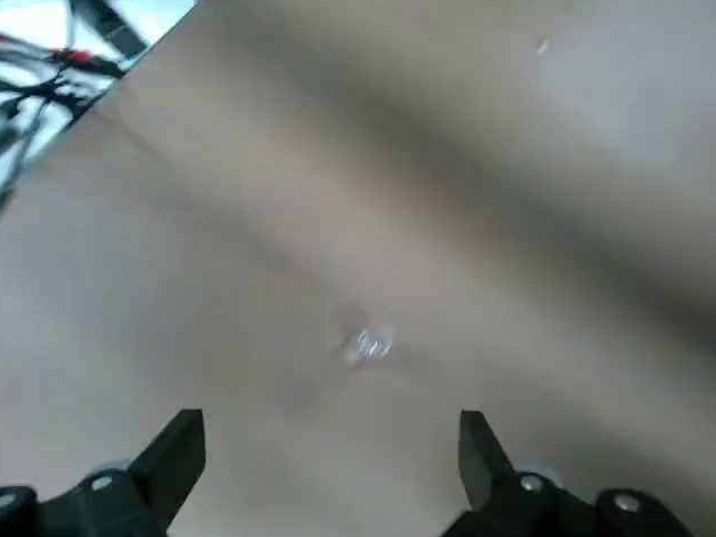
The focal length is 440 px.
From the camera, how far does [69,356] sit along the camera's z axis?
0.374m

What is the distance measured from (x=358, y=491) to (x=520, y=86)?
485mm

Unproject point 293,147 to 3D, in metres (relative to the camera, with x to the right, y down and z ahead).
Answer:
(-0.068, -0.127, 0.462)

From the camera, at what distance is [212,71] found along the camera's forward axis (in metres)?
0.468

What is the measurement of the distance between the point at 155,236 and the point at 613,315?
1.582 feet

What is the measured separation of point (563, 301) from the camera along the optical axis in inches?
18.59

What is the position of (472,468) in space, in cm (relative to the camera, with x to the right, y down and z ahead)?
(3.2, 5.5, 12.0)

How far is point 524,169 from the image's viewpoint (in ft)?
1.653

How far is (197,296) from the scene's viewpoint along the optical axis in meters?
0.406

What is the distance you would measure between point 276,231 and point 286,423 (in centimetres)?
18.1

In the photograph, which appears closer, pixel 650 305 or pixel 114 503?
pixel 114 503

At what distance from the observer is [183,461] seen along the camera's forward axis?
0.123 m

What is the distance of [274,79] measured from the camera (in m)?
0.480

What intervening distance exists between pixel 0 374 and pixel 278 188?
28.8 cm

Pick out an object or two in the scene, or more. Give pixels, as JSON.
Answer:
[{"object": "sample vial", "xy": [371, 344]}]

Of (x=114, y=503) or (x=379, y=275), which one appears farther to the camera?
(x=379, y=275)

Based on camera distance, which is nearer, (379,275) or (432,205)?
(379,275)

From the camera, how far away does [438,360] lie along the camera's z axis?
1.424ft
